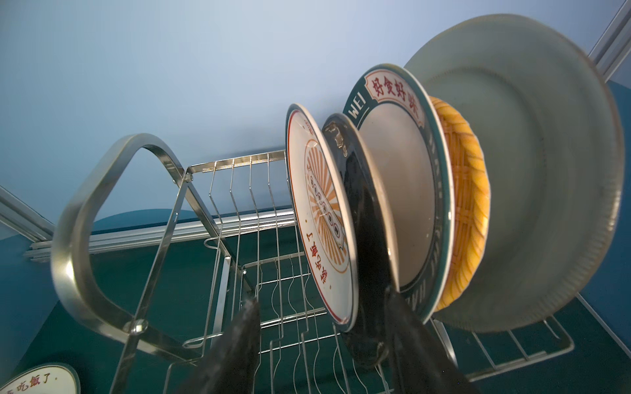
[request] Distance, the yellow woven plate seen at (468,205) to the black plate seen at (362,239) in mm? Leave out the unit.
[reply] 69
[request] i need the depth for the spot at pixel (74,218)
Report lengths in mm. Leave out the unit.
[reply] 142
[request] Find the distance between the yellow woven plate seen at (468,205) and the camera. Report lengths in mm. Leave out the unit.
[reply] 133
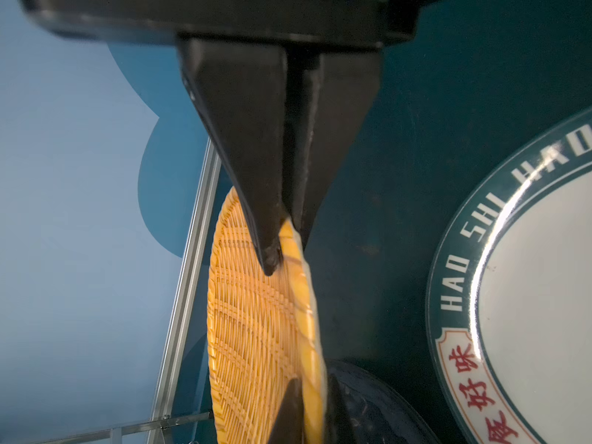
[request] Distance, the spot at pixel (165,376) to the round yellow woven-look plate seen at (258,326) in mm? Leave out the unit.
[reply] 377
[request] i need the depth for the round yellow woven-look plate seen at (258,326)
Report lengths in mm. Leave out the unit.
[reply] 157
[request] Find the distance between the spot at pixel (125,119) and the camera. Report lengths in mm. Leave out the unit.
[reply] 479
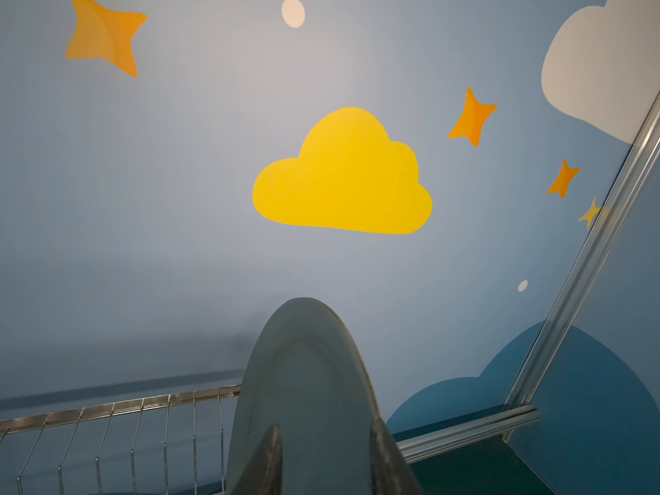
[request] Distance, the spot at pixel (390,212) to the spot at pixel (345,445) in mm? Leave out the unit.
[reply] 312
[request] i need the depth for the spot at pixel (345,445)
Report lengths in mm. Leave out the unit.
[reply] 109
[request] Find the distance between the spot at pixel (395,418) and the camera. Report lengths in mm. Leave out the unit.
[reply] 557
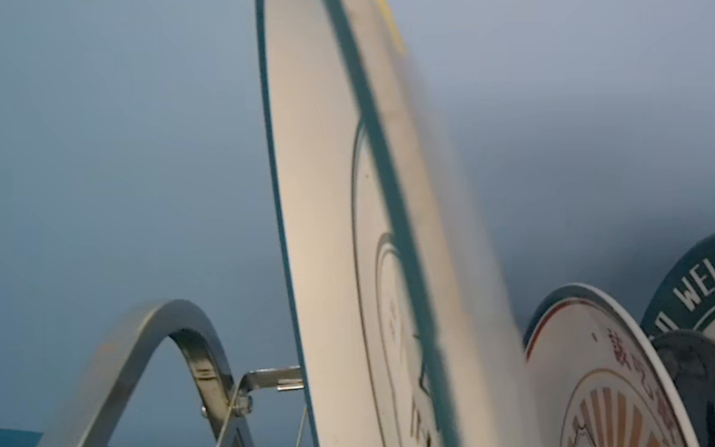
[request] Distance, the spot at pixel (375,134) to the spot at pixel (222,136) in mm? Leave out the unit.
[reply] 400
[request] i need the depth for the spot at pixel (578,128)
Report lengths in mm. Leave out the unit.
[reply] 405
[request] Find the distance between the spot at pixel (314,235) and the camera. Report lengths in mm. Leave out the unit.
[reply] 203
